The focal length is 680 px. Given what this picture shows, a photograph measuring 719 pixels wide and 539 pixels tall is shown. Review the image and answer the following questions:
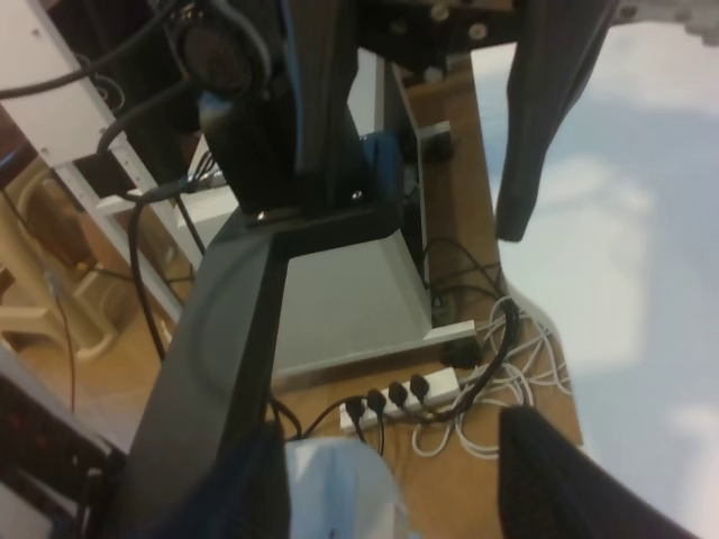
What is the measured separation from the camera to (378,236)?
45.3 centimetres

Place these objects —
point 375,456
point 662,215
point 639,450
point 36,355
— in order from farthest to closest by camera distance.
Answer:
point 36,355
point 375,456
point 662,215
point 639,450

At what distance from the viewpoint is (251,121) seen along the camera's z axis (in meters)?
0.420

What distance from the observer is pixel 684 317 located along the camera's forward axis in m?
0.356

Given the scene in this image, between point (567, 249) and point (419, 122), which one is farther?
point (419, 122)

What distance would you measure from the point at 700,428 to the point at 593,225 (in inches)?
5.95

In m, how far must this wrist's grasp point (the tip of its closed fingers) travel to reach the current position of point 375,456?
0.470

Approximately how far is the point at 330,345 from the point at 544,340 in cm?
39.3

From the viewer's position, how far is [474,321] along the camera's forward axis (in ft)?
4.439

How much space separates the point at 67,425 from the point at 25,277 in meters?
1.235

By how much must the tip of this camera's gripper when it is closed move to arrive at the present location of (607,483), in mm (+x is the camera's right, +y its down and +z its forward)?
(29, -3, -32)

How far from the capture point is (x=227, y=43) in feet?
1.240

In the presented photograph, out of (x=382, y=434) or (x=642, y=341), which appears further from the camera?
(x=382, y=434)

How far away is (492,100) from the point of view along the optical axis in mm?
563

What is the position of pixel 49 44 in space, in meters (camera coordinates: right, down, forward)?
(-0.333, -0.242, 0.737)

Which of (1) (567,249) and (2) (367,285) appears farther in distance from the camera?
(2) (367,285)

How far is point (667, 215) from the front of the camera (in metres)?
0.410

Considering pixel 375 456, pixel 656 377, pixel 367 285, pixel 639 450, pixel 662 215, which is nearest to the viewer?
pixel 639 450

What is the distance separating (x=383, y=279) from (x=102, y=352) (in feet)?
2.961

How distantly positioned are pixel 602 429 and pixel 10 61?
722mm

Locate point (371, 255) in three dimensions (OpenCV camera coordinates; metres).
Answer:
(0.014, -0.024, 1.078)

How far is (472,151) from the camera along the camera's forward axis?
5.881 feet

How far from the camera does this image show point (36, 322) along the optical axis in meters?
1.682

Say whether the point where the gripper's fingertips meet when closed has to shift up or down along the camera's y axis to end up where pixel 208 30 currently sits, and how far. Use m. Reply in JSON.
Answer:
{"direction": "up", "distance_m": 0.161}

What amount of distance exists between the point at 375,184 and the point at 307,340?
2.650 feet

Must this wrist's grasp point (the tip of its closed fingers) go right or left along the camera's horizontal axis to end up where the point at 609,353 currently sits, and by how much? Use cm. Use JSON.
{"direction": "right", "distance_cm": 12.5}

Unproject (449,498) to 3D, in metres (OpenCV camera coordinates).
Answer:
(0.141, 0.367, 1.109)
